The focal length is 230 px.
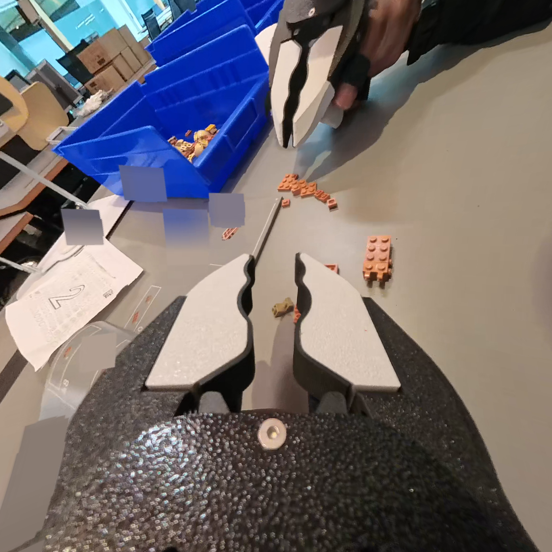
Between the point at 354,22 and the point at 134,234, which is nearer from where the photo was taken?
the point at 354,22

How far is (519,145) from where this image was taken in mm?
175

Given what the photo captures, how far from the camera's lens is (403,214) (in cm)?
18.4

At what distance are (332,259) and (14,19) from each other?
8119 mm

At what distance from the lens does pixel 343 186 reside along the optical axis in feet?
0.74

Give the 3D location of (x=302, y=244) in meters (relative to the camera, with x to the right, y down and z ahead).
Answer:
(0.024, -0.028, 0.209)

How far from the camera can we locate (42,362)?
23.8cm

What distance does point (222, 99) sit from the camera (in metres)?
0.39

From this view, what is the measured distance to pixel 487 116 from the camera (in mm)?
201

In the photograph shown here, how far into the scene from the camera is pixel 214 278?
0.342ft

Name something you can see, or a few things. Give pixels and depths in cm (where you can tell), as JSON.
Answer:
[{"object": "open booklet", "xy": [266, 230], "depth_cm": 23.2}, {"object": "orange brick", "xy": [377, 258], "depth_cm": 16.4}, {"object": "blue bin", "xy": [167, 155], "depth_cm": 25.2}, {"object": "small orange plate", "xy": [333, 267]}, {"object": "printed sheet", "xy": [68, 298], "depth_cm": 29.5}, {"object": "grey table", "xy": [448, 209], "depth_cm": 17.2}]

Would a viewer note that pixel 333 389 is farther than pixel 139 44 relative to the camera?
No

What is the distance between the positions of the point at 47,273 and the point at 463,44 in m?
0.66

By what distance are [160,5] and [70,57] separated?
168.80 inches

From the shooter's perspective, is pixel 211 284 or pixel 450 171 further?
pixel 450 171

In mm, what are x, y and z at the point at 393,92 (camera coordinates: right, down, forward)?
(138, -216, 273)

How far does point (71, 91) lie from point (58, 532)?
326.0 cm

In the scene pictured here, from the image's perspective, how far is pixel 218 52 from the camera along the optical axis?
333 mm
